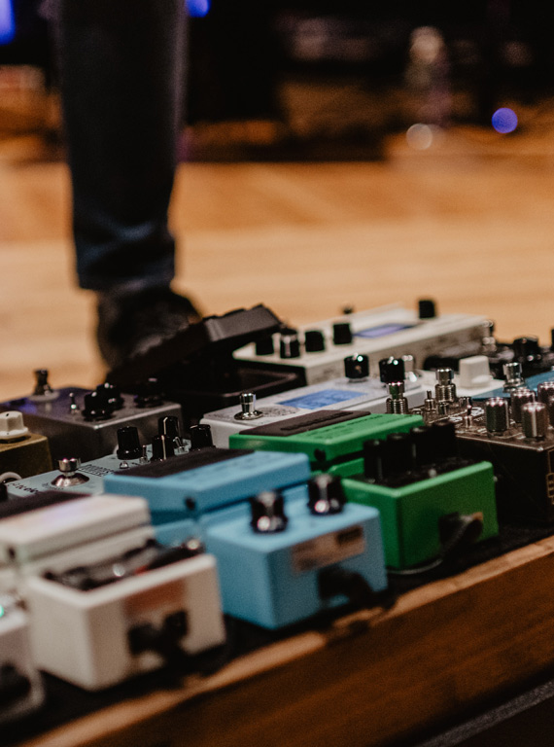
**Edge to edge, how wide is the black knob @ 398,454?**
around 0.5 inches

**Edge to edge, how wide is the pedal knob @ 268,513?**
around 0.5 inches

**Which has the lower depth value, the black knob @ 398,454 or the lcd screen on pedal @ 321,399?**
the black knob

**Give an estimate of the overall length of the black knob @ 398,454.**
around 0.7 inches

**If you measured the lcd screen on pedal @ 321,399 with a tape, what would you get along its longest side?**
around 1.6 inches

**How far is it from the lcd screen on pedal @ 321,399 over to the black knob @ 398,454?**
around 5.4 inches

